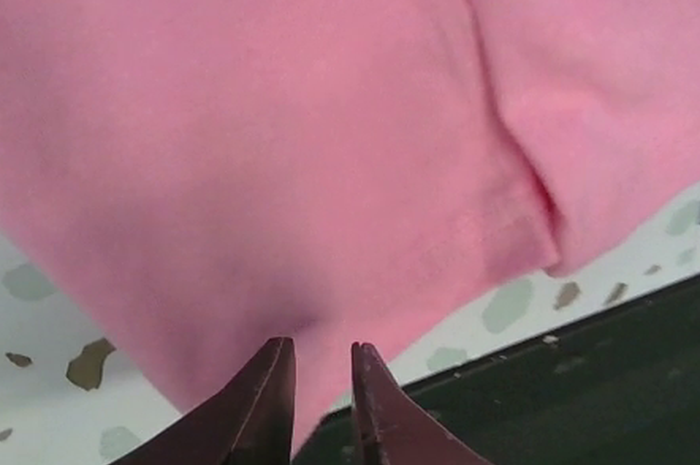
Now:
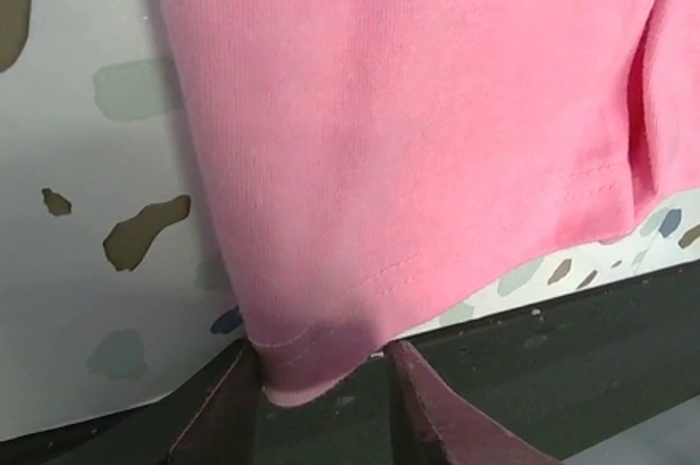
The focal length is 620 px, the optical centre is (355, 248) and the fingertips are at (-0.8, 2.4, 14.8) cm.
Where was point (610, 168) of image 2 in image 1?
[515, 202]
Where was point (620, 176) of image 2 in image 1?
[527, 208]
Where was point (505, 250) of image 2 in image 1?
[433, 297]
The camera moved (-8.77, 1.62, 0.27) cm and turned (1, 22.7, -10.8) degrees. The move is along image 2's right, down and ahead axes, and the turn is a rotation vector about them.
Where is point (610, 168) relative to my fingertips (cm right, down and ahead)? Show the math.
Match in image 1: (515, 202)
Lens distortion: small
With the camera's turn undone = (515, 202) rotated by (-1, -22.7, 10.8) degrees = (271, 221)
Disparity in x = 271 - 610 = -339 px
Pixels from centre = 271 - 355 = -84 px
Depth = (focal length * move right - pixels from centre * move ahead) / disparity = (620 * (-8.77) - (-84) * 0.27) / (-339) = (-5437.4 - (-22.68)) / (-339) = -5414.72 / (-339) = 16.0 cm
Right of the camera = (x - centre x) * depth / focal length = (610 - 355) * 16.0 / 620 = 6.6 cm
Down from the camera = (y - centre y) * depth / focal length = (168 - 248) * 16.0 / 620 = -2.1 cm
Offset = (right, down, depth) - fingertips = (6.6, -2.1, 16.0) - (-0.8, 2.4, 14.8) = (7.4, -4.5, 1.2) cm
Is that point where the fingertips would close? no
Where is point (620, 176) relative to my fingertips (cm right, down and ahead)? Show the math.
Match in image 1: (527, 208)
Lens distortion: small
With the camera's turn undone = (527, 208) rotated by (-1, -22.7, 10.8) degrees = (281, 229)
Disparity in x = 281 - 620 = -339 px
Pixels from centre = 281 - 355 = -74 px
Depth = (focal length * move right - pixels from centre * move ahead) / disparity = (620 * (-8.77) - (-74) * 0.27) / (-339) = (-5437.4 - (-19.98)) / (-339) = -5417.42 / (-339) = 16.0 cm
Right of the camera = (x - centre x) * depth / focal length = (620 - 355) * 16.0 / 620 = 6.8 cm
Down from the camera = (y - centre y) * depth / focal length = (176 - 248) * 16.0 / 620 = -1.9 cm
Offset = (right, down, depth) - fingertips = (6.8, -1.9, 16.0) - (-0.8, 2.4, 14.8) = (7.6, -4.3, 1.2) cm
Is that point where the fingertips would close? no
